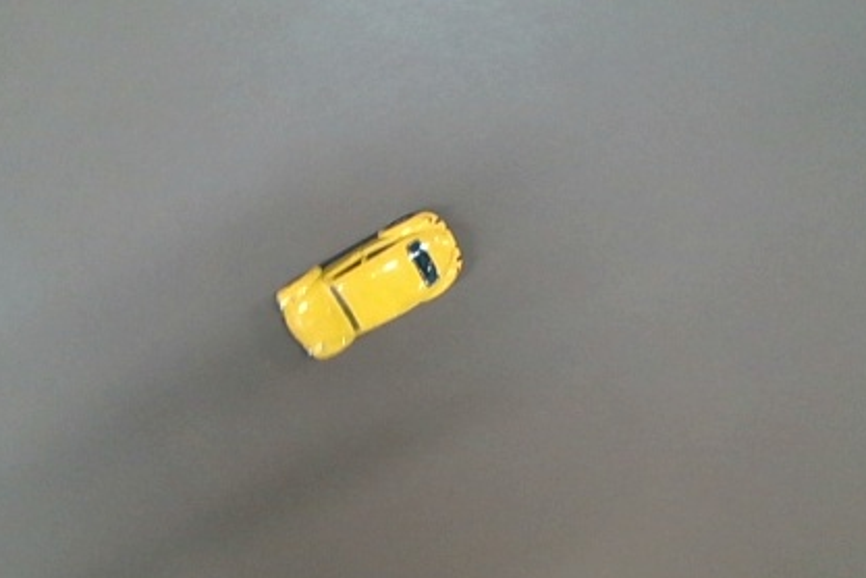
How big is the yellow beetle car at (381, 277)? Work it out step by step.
True span ≈ 10.4 cm
Endpoints: (291, 329), (454, 237)
Span in pixels = √((454 - 291)² + (329 - 237)²) = 187 px
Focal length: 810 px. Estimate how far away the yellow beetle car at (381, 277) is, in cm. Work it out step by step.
Depth = focal length · true span / span in pixels = 810 · 10.4 / 187 = 45.0 cm
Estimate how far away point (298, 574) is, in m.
0.53
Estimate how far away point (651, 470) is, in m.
0.52
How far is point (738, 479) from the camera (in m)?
0.52
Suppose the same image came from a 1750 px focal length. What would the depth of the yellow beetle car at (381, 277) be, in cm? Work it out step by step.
Depth = focal length · true span / span in pixels = 1750 · 10.4 / 187 = 97.3 cm
